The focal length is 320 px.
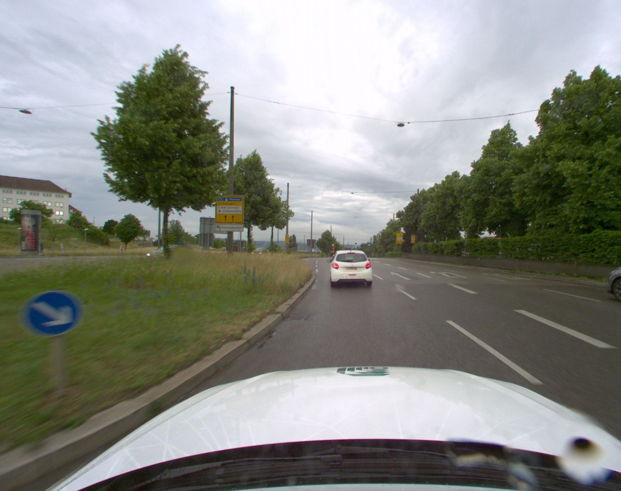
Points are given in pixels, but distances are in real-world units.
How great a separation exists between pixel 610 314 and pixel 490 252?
19.9 metres

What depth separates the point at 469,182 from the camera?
28132 mm

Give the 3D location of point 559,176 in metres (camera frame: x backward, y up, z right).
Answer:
(-17.10, 4.15, 15.09)

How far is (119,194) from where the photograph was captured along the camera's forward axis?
16.6m

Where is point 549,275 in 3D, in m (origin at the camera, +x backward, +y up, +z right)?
(-16.69, -1.73, 14.05)

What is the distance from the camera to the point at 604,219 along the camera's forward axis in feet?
49.0

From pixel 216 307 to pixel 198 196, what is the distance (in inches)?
329

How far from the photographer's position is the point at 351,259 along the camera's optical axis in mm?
11837

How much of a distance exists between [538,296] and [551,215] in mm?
12426

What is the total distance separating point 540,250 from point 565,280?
485 centimetres

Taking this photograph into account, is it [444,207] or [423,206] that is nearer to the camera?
[444,207]

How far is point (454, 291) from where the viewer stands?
34.7 feet

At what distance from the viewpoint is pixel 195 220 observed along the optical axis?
21.2 metres

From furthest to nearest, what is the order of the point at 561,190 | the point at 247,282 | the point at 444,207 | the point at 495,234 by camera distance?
the point at 444,207
the point at 495,234
the point at 561,190
the point at 247,282

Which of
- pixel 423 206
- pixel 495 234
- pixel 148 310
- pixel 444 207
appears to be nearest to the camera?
pixel 148 310

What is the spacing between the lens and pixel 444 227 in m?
40.1

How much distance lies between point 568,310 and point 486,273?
1459cm

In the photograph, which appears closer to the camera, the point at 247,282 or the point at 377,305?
the point at 377,305

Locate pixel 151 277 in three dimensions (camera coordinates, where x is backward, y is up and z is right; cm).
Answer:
(-1128, -104, -507)

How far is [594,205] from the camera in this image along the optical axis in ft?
50.4

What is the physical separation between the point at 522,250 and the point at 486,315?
705 inches

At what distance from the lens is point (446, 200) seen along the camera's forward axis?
1418 inches

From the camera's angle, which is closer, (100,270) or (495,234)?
(100,270)
